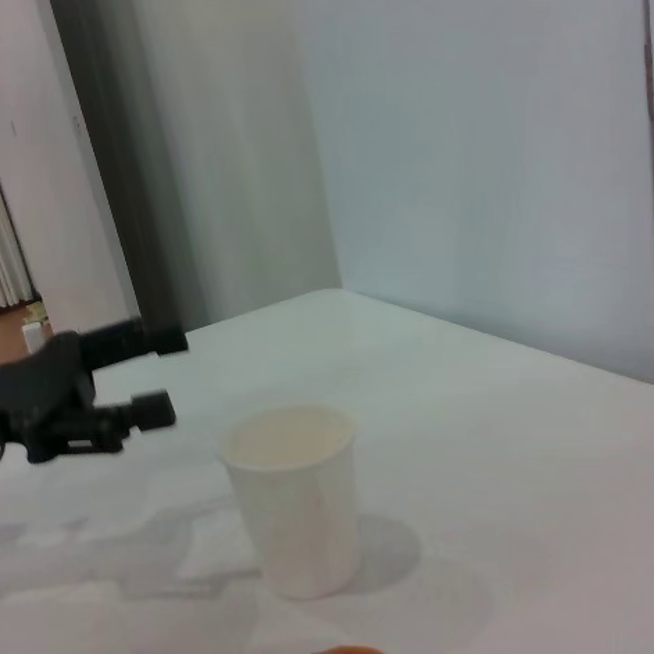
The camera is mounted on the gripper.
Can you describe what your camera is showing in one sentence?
A plain white cup stands on a white tabletop next to a black gripper, with pale walls or panels behind it and a bit of brown floor visible at the far left.

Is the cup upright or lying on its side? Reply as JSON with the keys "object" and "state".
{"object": "cup", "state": "upright"}

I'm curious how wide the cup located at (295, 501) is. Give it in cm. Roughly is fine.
6

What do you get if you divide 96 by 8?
Dividing 96 by 8 gives 12.

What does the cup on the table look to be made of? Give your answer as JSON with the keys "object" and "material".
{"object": "cup", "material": "paper"}

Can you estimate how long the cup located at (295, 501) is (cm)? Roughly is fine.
10

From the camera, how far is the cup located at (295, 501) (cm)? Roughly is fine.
40

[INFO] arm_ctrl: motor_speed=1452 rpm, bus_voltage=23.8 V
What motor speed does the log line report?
1452 rpm

